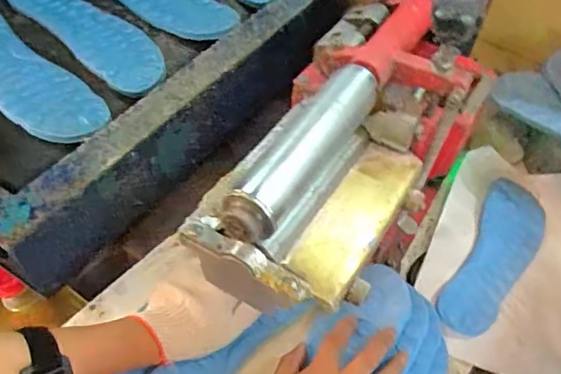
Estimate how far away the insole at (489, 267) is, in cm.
60.6
